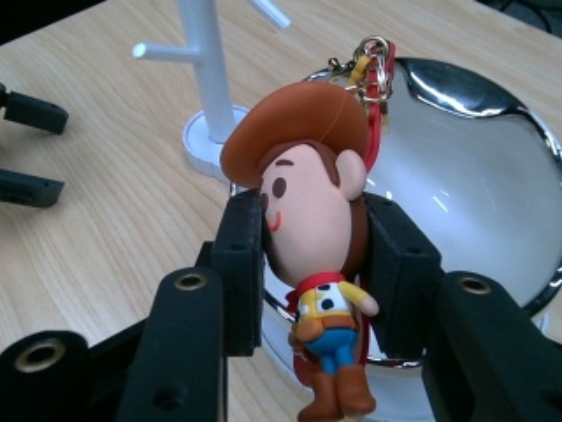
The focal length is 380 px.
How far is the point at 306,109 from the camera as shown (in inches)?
3.94

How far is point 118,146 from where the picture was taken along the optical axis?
291 millimetres

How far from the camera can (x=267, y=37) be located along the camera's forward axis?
35.8 centimetres

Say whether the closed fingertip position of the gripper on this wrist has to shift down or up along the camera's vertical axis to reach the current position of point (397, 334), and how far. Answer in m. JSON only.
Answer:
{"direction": "down", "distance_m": 0.019}

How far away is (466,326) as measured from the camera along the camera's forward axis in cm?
6.0

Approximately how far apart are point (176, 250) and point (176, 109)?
129 millimetres

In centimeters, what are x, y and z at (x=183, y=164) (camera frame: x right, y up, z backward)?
(-7.1, 3.4, -27.9)

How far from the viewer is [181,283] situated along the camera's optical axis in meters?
0.072

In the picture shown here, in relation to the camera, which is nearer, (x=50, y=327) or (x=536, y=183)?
(x=536, y=183)

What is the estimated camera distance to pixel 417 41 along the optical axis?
1.129ft

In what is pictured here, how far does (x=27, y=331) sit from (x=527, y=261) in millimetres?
254

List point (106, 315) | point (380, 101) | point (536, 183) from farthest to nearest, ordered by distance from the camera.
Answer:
point (106, 315), point (536, 183), point (380, 101)

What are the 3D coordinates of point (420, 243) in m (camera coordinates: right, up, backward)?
(0.029, -0.007, -0.079)

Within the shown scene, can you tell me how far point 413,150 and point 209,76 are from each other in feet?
0.406

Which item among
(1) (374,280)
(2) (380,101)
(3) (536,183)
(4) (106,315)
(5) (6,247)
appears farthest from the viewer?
(5) (6,247)

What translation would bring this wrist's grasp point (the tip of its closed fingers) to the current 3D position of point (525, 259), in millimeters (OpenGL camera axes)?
(83, -11, -29)

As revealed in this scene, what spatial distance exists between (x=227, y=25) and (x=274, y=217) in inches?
13.25

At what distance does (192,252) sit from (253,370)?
0.081m

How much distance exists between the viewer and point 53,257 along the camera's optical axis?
0.795 ft

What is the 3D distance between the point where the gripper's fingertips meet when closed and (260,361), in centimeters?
11.8

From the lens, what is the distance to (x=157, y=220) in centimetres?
25.4

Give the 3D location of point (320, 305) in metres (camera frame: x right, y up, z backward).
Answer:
(0.008, -0.020, -0.080)

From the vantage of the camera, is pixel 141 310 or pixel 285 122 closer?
pixel 285 122

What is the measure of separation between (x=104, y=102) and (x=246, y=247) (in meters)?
0.297

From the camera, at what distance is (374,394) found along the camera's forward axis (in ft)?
0.589

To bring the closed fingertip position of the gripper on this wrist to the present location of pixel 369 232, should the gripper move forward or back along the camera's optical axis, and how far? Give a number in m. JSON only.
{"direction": "back", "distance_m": 0.020}

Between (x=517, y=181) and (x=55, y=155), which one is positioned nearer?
(x=517, y=181)
